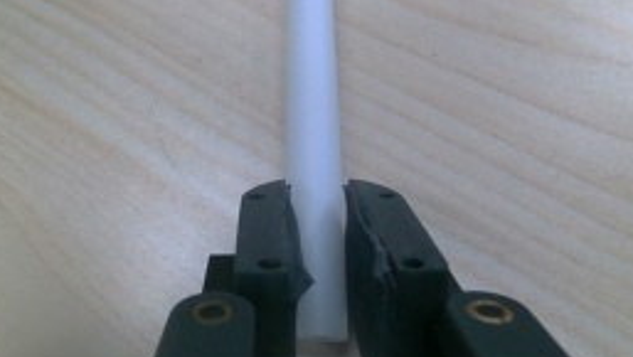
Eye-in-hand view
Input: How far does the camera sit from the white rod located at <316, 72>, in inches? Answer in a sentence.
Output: Looking through the camera, the white rod located at <316, 72> is about 4.9 in away.
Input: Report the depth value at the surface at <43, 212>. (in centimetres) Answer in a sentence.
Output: The surface at <43, 212> lies at roughly 11.7 cm from the camera.
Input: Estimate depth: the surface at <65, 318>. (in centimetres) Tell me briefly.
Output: The surface at <65, 318> sits 10.7 cm from the camera.
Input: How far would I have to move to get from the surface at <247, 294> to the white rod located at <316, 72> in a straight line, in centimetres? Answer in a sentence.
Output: The 3D distance between the surface at <247, 294> and the white rod located at <316, 72> comes to 6.8 cm.
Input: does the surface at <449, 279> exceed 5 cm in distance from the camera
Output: yes
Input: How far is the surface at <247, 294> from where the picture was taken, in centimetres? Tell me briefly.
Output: The surface at <247, 294> sits 7.2 cm from the camera.
